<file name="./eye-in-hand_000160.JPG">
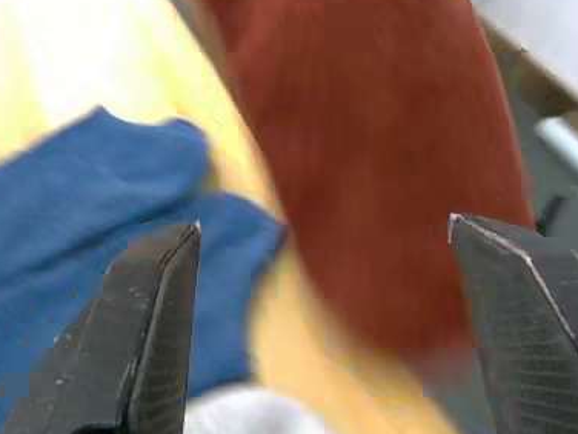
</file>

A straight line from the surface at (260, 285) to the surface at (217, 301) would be 20 mm long.
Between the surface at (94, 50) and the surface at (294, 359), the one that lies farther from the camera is the surface at (94, 50).
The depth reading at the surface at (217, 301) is 260 mm.
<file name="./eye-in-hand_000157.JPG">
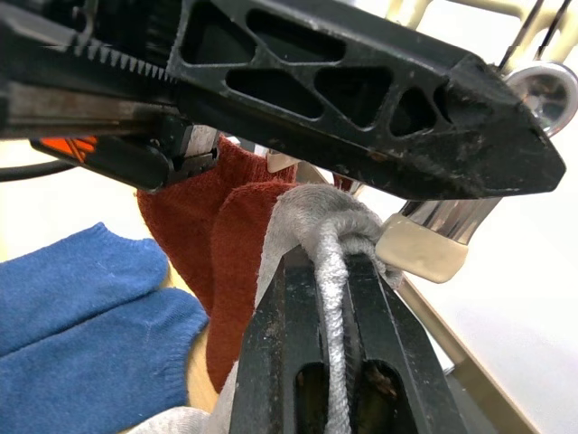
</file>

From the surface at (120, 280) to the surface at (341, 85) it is 301 mm.
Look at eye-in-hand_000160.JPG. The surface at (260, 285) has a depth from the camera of 267 mm.
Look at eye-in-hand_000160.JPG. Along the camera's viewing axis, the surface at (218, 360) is 241 mm out.
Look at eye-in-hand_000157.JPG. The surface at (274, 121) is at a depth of 67 mm.
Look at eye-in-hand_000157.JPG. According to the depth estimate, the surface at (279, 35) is 60 mm from the camera.
